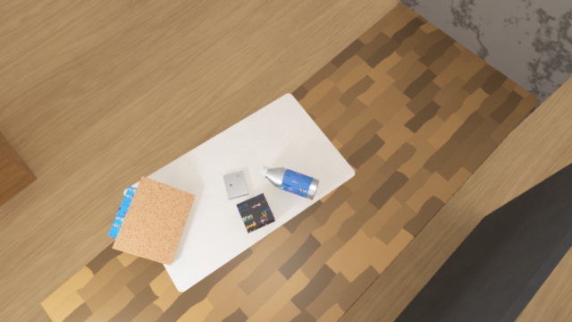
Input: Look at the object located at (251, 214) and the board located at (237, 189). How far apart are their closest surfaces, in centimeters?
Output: Around 2.0 centimeters.
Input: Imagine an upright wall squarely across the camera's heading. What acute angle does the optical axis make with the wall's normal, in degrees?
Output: Around 67°.
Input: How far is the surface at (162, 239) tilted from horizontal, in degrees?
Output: Around 25°.
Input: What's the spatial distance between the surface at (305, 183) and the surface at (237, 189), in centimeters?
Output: Around 17.8 centimeters.
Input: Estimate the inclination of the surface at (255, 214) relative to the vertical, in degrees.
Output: Around 90°.
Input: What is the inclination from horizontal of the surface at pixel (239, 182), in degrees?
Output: Around 1°.
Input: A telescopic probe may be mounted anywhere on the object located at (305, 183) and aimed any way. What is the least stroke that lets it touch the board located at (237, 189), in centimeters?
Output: Around 4.3 centimeters.
